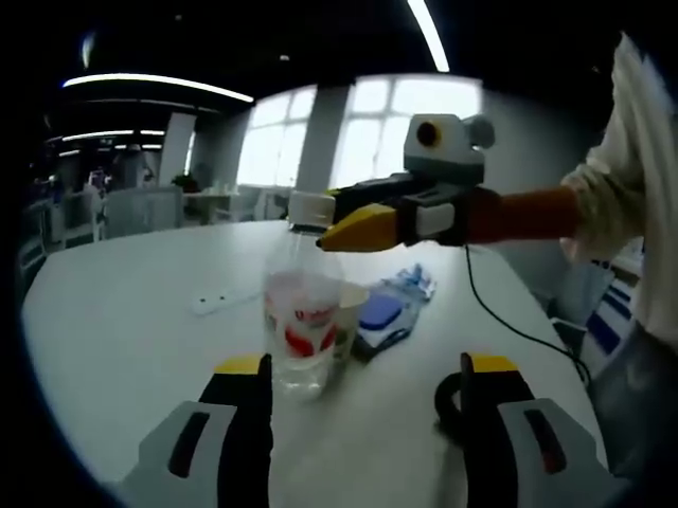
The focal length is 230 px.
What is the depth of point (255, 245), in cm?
62.2
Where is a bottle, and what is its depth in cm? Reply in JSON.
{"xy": [302, 280], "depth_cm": 14.0}
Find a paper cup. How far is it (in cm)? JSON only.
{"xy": [354, 295], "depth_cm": 23.8}
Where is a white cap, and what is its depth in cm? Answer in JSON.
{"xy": [311, 209], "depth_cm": 14.0}
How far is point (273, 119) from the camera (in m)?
3.10
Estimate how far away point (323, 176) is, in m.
2.83
